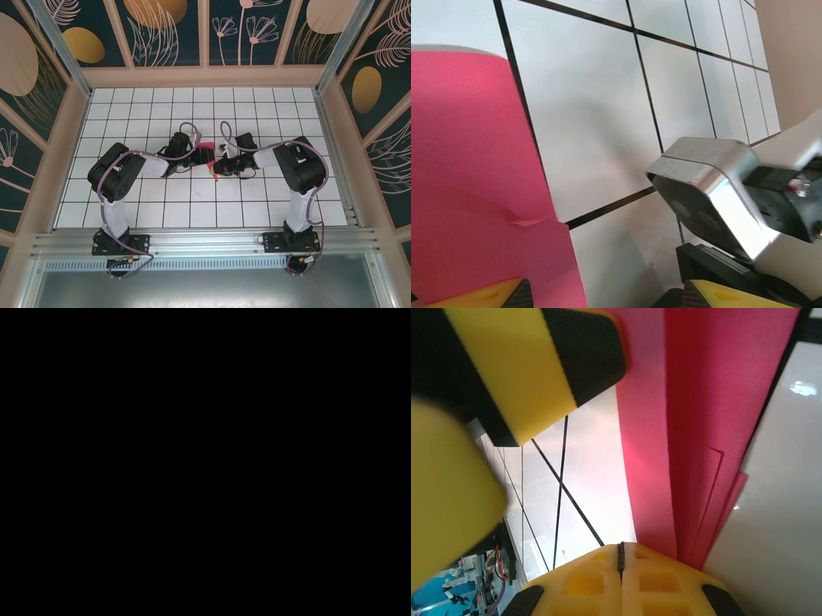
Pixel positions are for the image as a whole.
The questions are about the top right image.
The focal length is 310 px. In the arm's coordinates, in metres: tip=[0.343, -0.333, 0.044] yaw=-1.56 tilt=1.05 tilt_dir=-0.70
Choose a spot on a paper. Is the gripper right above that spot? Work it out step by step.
Paper: pixel (443, 189)
Going straight down, the gripper lands at: (541, 287)
Gap right in the picture ≈ -0.040 m
Gap up in the picture ≈ 0.030 m
Picture right, in the arm's axes = (cos(yaw), sin(yaw)) = (cos(-1.56), sin(-1.56)) = (0.011, -1.000)
Picture up, in the arm's axes = (-sin(yaw), cos(yaw)) = (1.000, 0.011)
Move = gap right · picture right + gap up · picture up = -0.040 · (0.011, -1.000) + 0.030 · (1.000, 0.011) = (0.030, 0.040) m
Target = tip + move = (0.343, -0.333) + (0.030, 0.040) = (0.373, -0.293) m
Distance to move = √(0.030² + 0.040²) = 0.050 m
Lined up (within 0.02 m)? 0.050 ≥ 0.02, so no
